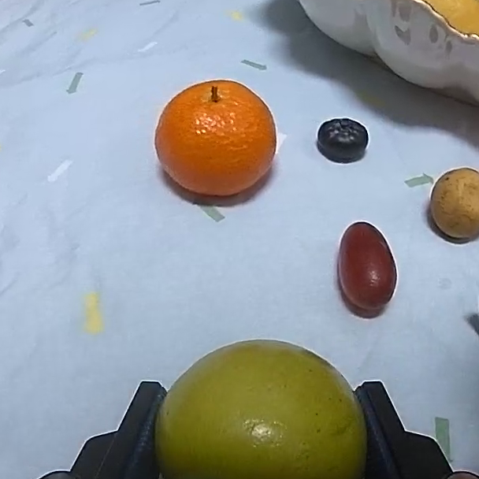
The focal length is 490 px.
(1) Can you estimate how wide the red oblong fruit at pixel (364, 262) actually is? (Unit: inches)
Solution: 0.7 in
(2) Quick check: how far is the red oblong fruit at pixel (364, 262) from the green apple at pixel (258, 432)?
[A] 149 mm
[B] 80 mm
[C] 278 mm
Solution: B
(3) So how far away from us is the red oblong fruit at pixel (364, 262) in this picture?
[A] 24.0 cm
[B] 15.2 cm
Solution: B
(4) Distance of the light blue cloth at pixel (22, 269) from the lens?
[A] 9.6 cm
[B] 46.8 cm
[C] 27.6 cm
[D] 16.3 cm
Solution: D
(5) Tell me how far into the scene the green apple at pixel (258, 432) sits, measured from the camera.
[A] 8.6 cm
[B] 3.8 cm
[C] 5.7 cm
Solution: A
